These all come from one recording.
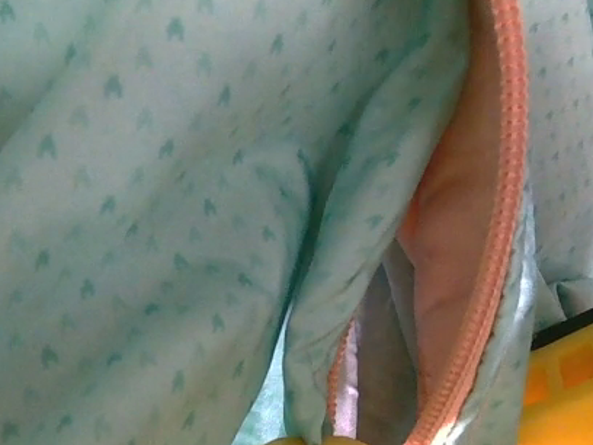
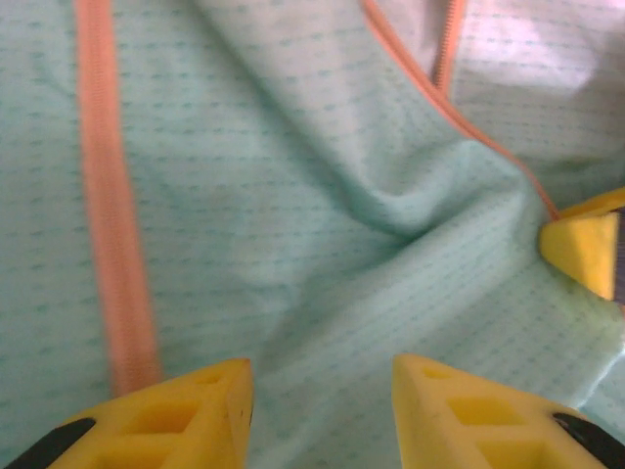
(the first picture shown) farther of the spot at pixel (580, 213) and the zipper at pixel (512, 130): spot at pixel (580, 213)
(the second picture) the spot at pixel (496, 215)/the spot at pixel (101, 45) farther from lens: spot at pixel (496, 215)
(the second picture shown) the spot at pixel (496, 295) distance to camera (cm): 16
